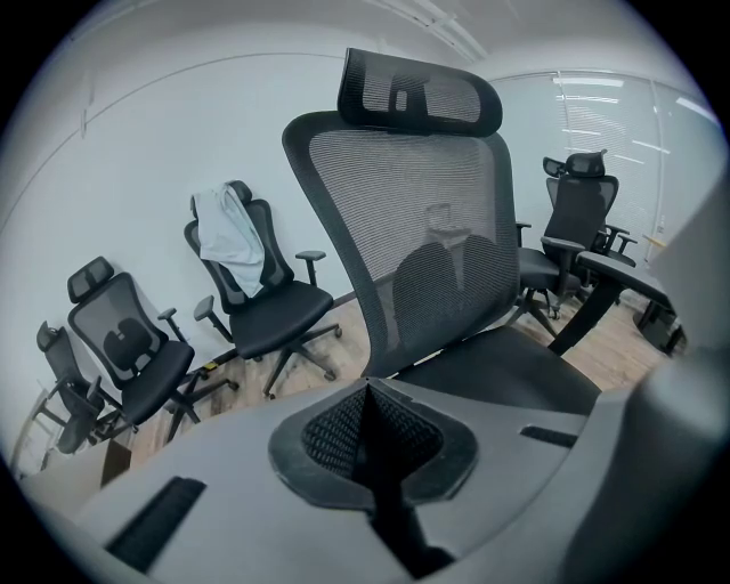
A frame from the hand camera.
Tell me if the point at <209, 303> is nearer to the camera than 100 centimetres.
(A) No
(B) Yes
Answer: (B) Yes
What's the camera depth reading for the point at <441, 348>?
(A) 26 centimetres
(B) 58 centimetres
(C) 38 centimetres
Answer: (C) 38 centimetres
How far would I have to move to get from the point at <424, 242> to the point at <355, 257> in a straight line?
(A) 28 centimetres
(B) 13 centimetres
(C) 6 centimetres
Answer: (B) 13 centimetres
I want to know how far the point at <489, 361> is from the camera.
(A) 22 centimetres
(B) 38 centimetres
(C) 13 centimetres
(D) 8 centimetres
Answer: (B) 38 centimetres
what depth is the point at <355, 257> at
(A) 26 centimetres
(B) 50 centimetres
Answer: (A) 26 centimetres
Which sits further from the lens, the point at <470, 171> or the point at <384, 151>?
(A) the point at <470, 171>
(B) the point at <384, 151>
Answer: (A) the point at <470, 171>
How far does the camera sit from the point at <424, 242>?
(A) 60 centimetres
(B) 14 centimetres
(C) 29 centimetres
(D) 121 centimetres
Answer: (C) 29 centimetres
